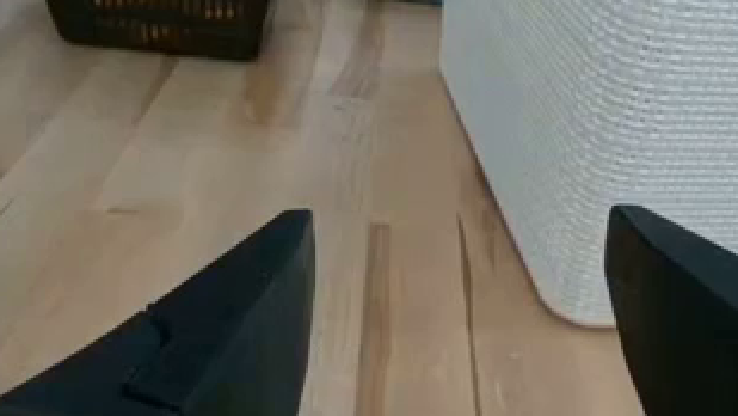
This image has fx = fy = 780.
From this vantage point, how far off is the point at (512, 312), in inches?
Approximately 13.5 inches
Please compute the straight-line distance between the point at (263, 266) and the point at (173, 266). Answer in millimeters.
Approximately 268 millimeters
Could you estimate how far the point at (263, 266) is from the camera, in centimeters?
Approximately 8.6 centimeters
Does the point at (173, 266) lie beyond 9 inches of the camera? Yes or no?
Yes
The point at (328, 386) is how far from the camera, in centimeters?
Approximately 30.1 centimeters
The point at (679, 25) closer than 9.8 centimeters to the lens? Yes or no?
No
